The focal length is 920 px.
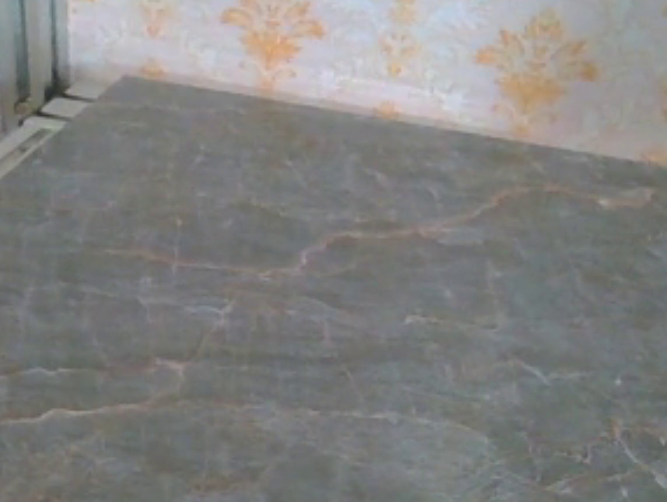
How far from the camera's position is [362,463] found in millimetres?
277

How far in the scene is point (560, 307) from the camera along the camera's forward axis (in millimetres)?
362

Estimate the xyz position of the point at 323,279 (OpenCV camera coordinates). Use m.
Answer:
(-0.005, 0.011, 0.362)

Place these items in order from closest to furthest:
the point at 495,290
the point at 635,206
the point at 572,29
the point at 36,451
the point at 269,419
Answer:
the point at 36,451 < the point at 269,419 < the point at 495,290 < the point at 635,206 < the point at 572,29

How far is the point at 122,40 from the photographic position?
0.536 m

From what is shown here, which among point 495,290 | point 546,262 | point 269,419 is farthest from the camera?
point 546,262

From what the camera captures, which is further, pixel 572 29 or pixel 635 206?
pixel 572 29

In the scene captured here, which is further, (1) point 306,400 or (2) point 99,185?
(2) point 99,185

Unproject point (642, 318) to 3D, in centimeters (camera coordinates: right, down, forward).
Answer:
(11.5, 2.6, 36.2)

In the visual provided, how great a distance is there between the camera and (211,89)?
515mm

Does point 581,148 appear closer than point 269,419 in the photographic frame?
No

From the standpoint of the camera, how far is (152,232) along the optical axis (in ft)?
1.242

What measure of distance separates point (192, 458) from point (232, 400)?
2.9 cm

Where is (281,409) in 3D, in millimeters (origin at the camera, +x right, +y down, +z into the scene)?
(-17, 51, 294)

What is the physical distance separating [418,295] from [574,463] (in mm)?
94

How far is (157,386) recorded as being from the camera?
0.969 ft

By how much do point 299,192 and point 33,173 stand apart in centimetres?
12.3

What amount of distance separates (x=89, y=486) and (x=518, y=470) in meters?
0.127

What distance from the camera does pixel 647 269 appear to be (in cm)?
39.4

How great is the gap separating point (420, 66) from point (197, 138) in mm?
131

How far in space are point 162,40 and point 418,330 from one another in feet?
0.910

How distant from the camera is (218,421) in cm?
28.6

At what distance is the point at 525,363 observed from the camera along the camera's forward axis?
1.083ft
